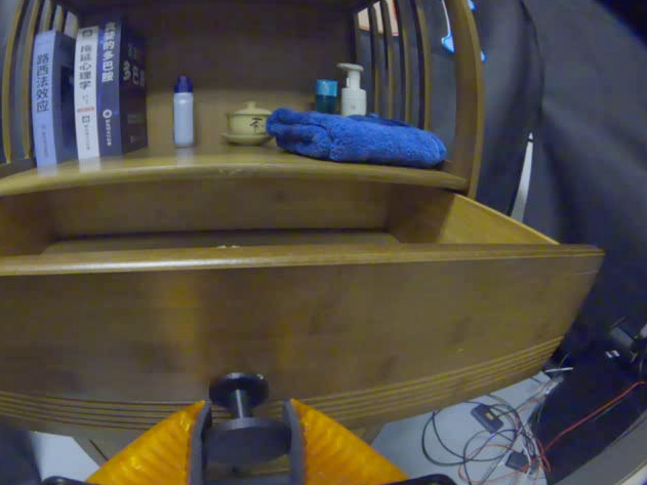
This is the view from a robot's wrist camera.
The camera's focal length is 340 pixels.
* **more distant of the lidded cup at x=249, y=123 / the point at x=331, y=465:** The lidded cup at x=249, y=123.
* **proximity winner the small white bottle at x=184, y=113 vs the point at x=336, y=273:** The point at x=336, y=273.
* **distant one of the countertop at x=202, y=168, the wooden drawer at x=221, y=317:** The countertop.
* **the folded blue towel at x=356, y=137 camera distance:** 32.0cm.
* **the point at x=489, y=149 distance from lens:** 85.4cm.
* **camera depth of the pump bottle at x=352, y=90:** 53.4cm.
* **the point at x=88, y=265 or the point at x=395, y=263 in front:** The point at x=88, y=265.
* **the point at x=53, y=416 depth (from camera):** 10.8cm.
